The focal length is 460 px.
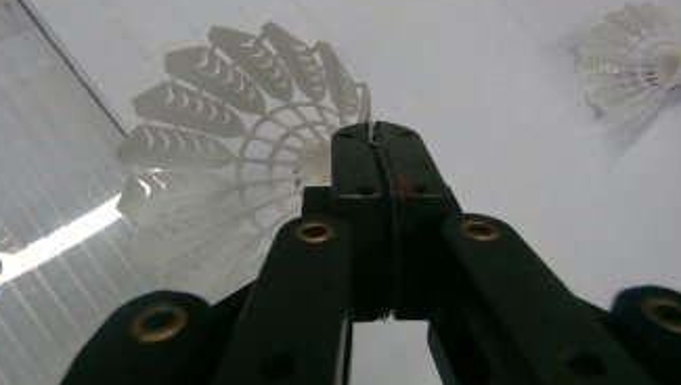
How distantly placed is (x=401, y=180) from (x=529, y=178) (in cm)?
19.6

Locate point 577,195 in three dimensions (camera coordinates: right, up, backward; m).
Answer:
(0.141, -0.002, -0.267)

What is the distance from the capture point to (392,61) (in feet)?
0.89

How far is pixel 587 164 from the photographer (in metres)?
0.28

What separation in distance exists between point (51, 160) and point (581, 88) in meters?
0.31

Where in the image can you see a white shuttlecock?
(227, 137)

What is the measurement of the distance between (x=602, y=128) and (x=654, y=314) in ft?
0.86

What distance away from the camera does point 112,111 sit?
23.0 cm

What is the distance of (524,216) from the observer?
25.6 centimetres

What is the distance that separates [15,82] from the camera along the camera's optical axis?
225 millimetres

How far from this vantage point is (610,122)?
11.39 inches

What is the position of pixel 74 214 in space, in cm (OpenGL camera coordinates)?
(-12.3, -1.0, -21.1)

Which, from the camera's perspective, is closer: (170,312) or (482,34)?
(170,312)

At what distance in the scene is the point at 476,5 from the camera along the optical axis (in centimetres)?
29.8

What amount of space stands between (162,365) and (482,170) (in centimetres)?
23.2

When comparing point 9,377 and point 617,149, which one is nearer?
point 9,377

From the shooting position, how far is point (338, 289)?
0.217ft

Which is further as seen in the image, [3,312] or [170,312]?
[3,312]
